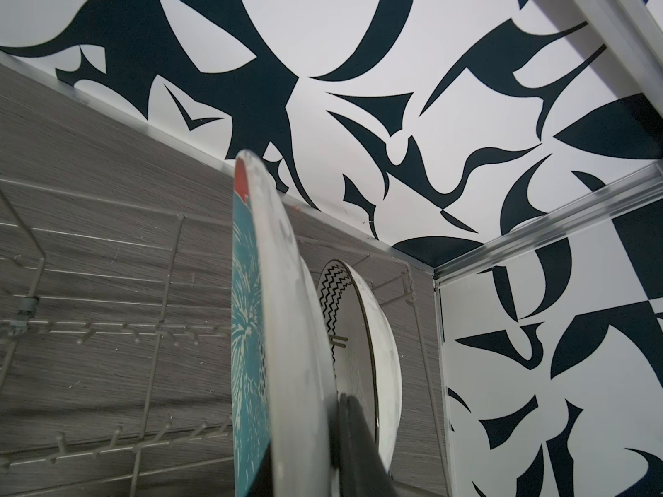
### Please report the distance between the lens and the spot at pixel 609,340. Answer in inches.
15.9 in.

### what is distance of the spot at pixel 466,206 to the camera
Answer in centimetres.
51.3 cm.

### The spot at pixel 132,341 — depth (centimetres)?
30.5 cm.

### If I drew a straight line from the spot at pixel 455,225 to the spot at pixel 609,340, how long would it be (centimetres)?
27.1 cm.

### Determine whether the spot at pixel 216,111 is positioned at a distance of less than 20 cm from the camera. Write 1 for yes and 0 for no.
0

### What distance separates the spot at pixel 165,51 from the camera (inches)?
13.9 in.

